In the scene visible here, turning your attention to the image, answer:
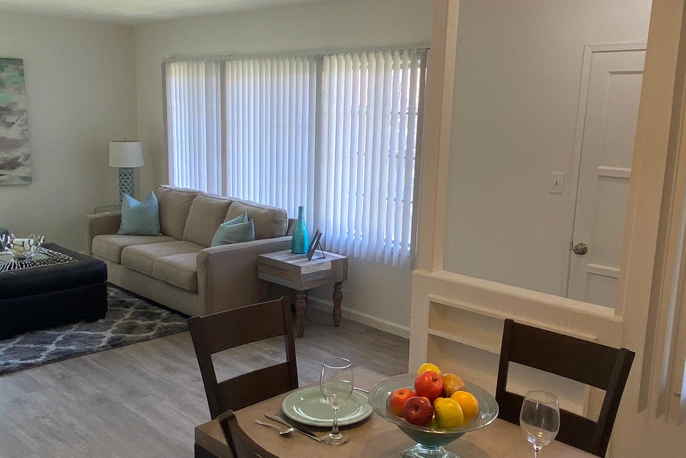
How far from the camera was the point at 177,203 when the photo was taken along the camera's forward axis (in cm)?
617

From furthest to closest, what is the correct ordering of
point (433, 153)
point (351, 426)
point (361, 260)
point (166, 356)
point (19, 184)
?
1. point (19, 184)
2. point (361, 260)
3. point (166, 356)
4. point (433, 153)
5. point (351, 426)

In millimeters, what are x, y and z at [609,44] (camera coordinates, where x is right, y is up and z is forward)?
(1486, 1025, 3651)

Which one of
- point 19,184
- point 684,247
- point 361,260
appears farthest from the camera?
point 19,184

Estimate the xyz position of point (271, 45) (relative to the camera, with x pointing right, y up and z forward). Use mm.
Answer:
(-635, 1624, 5746)

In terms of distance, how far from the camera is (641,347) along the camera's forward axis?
97.4 inches

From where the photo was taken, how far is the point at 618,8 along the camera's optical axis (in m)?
3.61

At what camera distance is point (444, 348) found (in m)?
3.14

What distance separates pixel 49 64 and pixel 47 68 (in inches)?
1.8

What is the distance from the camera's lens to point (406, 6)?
15.4ft

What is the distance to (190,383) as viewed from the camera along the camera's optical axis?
3.96 metres

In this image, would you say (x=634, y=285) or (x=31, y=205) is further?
(x=31, y=205)

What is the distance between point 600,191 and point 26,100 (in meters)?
5.52

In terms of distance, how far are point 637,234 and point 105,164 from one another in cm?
615

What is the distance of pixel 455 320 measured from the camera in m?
3.10

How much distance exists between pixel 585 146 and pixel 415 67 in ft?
4.50

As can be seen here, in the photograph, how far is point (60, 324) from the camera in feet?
15.9

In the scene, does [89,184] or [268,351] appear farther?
[89,184]

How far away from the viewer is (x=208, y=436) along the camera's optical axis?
5.83 ft

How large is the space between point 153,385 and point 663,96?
10.3 ft

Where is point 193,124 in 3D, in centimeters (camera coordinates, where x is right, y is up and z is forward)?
(-155, 108, 669)

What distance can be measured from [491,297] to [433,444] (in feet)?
4.46

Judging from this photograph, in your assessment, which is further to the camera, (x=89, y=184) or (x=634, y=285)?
(x=89, y=184)
